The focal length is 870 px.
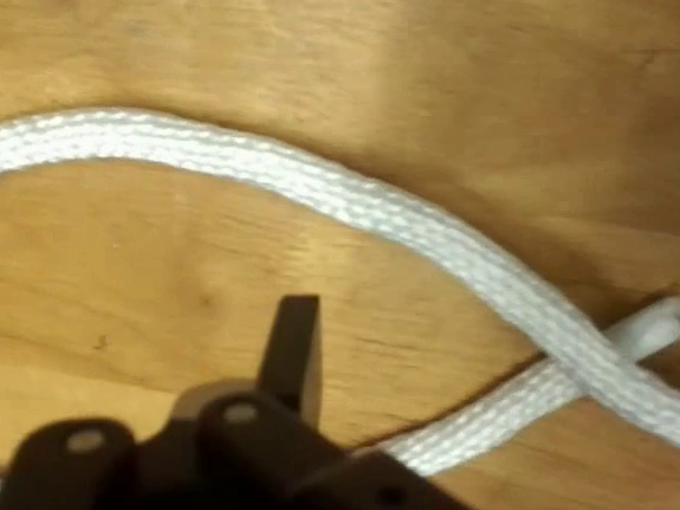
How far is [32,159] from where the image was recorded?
0.795ft

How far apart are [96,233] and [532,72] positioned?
132 mm

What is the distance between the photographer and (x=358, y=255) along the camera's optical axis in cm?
24.1

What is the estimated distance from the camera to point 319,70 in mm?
222

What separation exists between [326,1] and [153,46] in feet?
0.160

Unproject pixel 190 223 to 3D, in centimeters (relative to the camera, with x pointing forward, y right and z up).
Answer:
(24.7, -4.2, 0.9)

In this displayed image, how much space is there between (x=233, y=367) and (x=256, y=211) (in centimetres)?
5.2

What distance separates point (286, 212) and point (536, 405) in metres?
0.086

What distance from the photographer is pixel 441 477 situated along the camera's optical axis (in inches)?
10.46

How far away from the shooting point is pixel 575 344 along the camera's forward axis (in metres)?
0.216

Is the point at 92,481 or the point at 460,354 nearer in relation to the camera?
the point at 92,481

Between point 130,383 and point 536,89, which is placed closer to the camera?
point 536,89

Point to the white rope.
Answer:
(390, 210)

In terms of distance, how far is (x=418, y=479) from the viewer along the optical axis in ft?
0.312

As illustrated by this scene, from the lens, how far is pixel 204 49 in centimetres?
22.6

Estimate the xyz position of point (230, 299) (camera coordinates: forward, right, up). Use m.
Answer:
(0.255, -0.032, -0.013)

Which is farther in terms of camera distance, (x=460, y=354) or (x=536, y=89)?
(x=460, y=354)

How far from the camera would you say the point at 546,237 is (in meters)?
0.227
